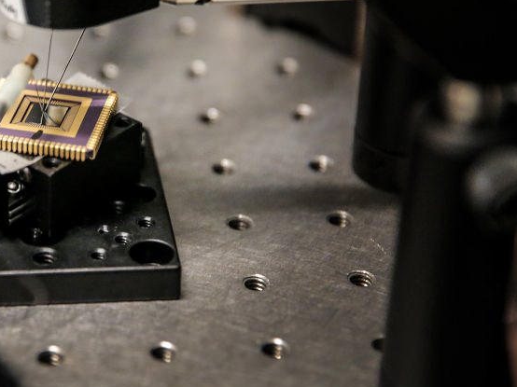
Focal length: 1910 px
* **d(the probe needle at (x=46, y=76), the integrated circuit chip at (x=58, y=123)):** 1.6 cm
